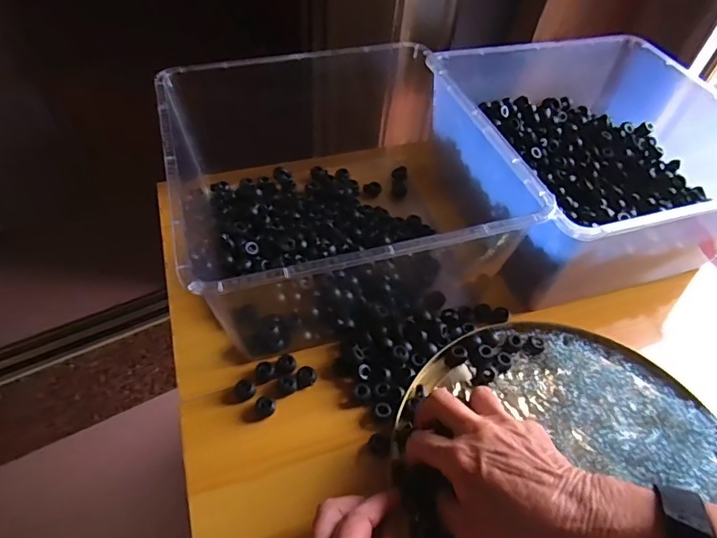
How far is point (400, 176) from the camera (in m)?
0.413
